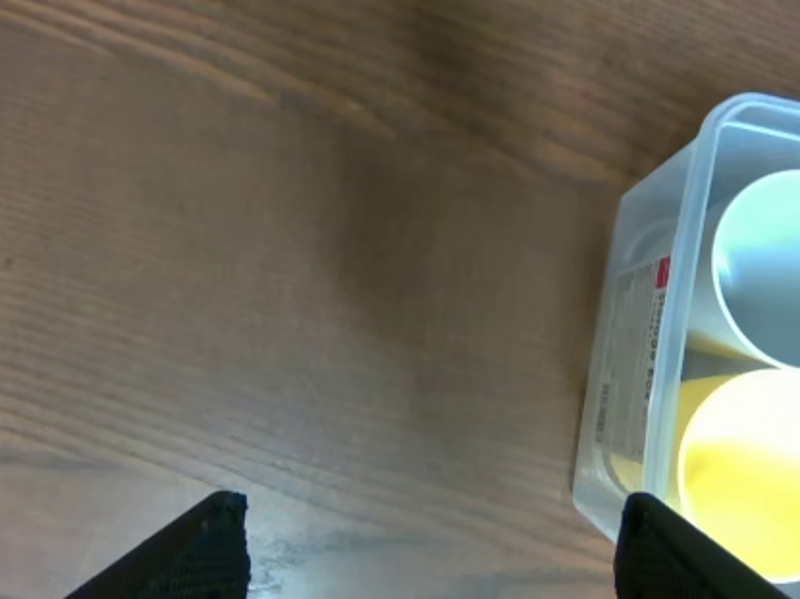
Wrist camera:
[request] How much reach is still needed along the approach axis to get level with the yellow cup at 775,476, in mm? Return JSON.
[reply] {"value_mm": 118}
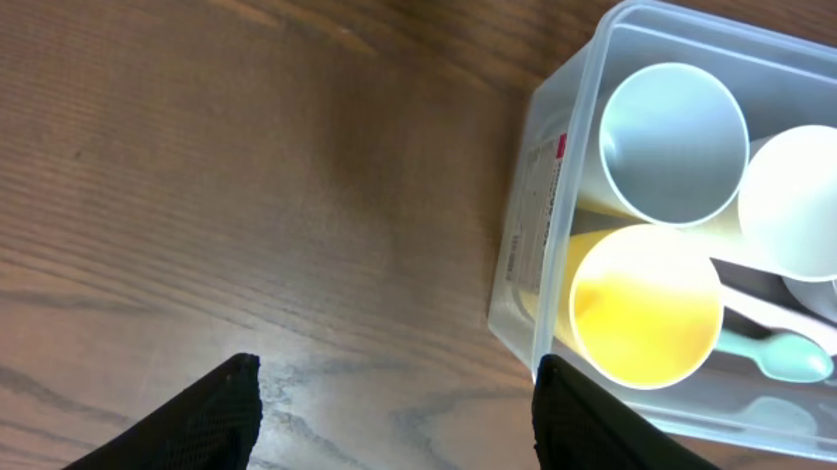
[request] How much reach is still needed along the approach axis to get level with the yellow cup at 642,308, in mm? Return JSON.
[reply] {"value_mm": 129}
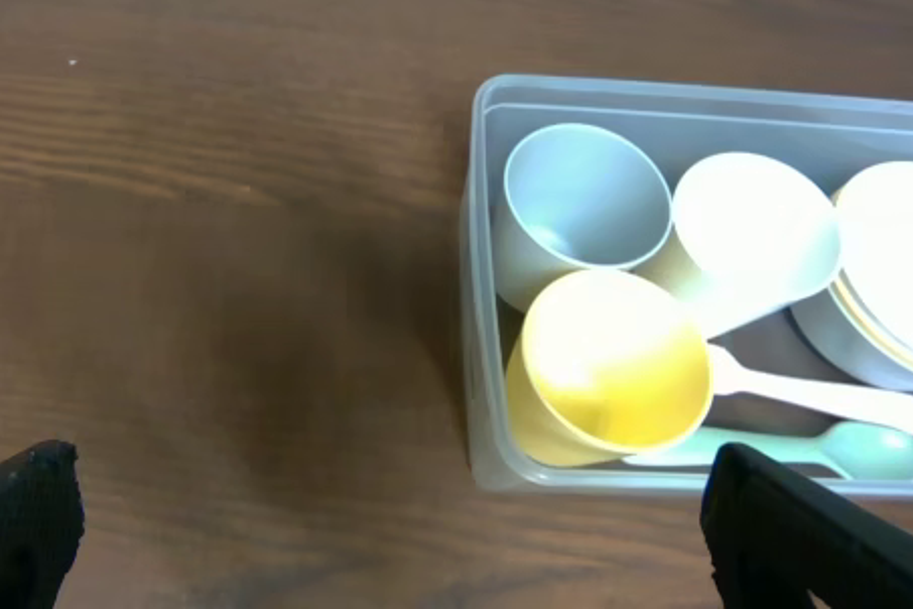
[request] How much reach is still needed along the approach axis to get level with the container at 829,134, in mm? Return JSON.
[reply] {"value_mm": 249}
